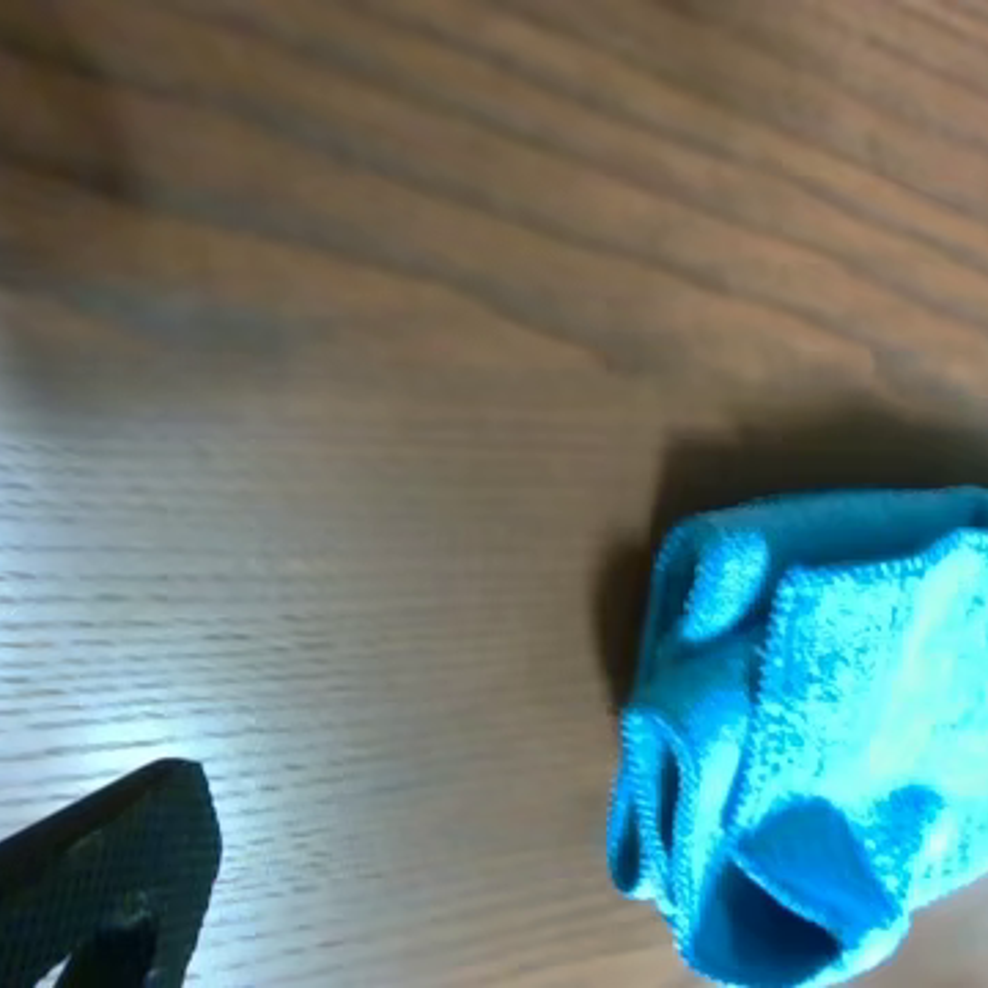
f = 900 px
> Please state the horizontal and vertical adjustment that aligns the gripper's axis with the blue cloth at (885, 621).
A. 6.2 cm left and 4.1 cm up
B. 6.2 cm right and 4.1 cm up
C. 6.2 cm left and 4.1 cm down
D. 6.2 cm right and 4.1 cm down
D
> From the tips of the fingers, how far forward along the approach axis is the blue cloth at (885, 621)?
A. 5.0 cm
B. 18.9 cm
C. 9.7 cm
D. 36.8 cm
C
